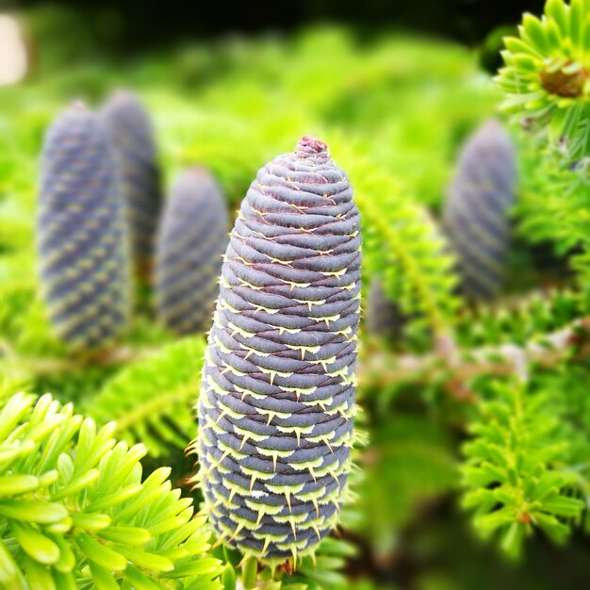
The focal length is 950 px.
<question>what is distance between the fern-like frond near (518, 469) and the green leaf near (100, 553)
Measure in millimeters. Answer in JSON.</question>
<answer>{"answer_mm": 76}</answer>
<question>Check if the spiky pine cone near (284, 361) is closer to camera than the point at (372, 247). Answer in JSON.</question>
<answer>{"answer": true}</answer>
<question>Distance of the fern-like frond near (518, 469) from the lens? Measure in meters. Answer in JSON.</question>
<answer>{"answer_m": 0.170}</answer>
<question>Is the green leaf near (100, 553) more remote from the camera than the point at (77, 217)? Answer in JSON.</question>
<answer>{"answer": false}</answer>
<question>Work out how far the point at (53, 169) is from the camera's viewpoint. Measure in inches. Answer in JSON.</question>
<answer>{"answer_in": 8.8}</answer>
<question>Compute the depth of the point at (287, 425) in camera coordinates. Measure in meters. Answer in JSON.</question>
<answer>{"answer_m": 0.150}</answer>
